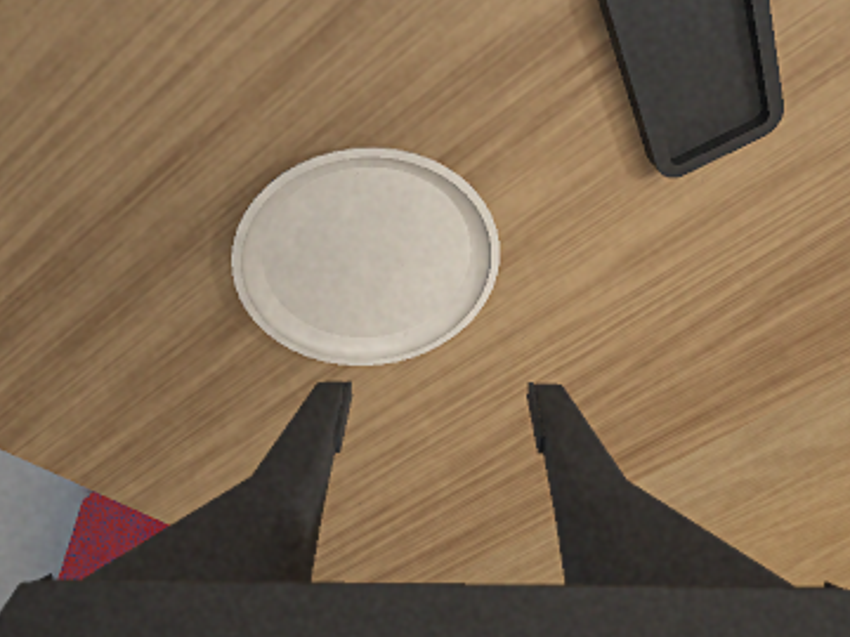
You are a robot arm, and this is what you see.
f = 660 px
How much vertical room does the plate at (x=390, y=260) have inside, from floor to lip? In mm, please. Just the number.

9

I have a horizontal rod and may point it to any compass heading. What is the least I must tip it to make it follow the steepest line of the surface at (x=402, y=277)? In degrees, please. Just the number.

0

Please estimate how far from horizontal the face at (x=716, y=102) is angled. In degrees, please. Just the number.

0

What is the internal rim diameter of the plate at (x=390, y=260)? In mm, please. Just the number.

137

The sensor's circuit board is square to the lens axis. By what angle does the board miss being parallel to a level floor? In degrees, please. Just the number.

41

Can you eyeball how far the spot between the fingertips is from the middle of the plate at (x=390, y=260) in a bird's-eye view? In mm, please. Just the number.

116

